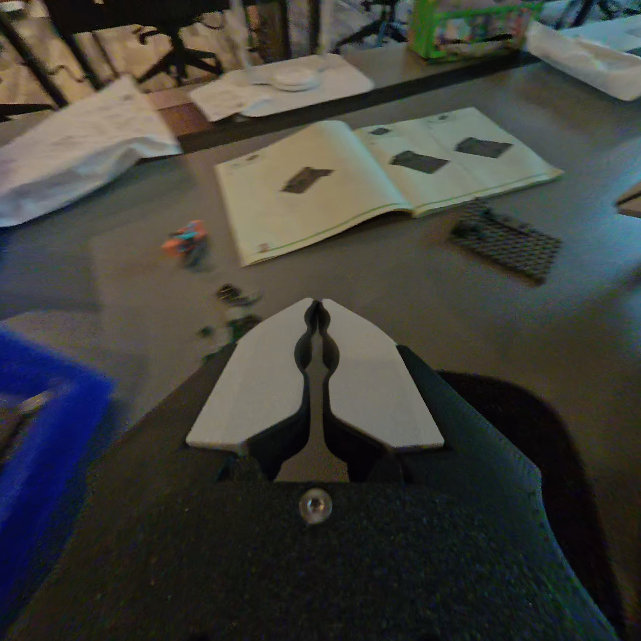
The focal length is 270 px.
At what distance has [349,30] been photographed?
2378 millimetres

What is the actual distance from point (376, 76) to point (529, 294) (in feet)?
1.515

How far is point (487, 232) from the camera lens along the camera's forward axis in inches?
10.99

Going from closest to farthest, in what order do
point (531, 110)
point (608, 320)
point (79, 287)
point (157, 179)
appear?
point (608, 320) < point (79, 287) < point (157, 179) < point (531, 110)

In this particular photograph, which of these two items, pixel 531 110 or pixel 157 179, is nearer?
pixel 157 179

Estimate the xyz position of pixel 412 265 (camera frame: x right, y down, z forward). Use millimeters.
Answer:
(91, -54, 265)

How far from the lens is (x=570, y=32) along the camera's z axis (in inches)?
24.44

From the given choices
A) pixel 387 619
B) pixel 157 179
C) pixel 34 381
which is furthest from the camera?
pixel 157 179

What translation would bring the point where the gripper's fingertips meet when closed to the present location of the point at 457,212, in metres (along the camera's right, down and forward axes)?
(0.154, -0.111, 0.155)

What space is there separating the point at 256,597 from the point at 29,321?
1.063ft

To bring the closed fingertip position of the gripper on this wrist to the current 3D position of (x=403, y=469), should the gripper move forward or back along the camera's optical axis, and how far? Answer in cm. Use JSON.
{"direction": "back", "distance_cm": 8.5}

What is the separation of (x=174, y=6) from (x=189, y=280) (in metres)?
1.721

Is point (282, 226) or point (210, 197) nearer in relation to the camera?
point (282, 226)

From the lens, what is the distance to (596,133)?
368mm

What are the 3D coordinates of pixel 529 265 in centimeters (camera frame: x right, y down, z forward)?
(20.1, -5.3, 25.8)

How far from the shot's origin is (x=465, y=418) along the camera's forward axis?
70 millimetres

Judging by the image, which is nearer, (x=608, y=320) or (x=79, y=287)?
(x=608, y=320)

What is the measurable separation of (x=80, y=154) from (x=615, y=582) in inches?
21.35

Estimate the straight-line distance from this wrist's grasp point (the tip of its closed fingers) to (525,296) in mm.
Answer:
214

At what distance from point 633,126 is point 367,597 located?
628mm

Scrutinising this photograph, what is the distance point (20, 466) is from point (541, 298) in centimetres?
38.4

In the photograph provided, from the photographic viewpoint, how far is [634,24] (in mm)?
662

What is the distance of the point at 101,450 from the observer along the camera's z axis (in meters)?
0.190

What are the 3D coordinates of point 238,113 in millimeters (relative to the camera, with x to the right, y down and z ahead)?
(-125, -314, 409)

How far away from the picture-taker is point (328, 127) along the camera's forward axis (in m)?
0.338

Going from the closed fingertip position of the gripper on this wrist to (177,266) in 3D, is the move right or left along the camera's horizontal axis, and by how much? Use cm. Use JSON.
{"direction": "left", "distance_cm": 14.1}

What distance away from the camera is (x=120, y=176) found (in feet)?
1.112
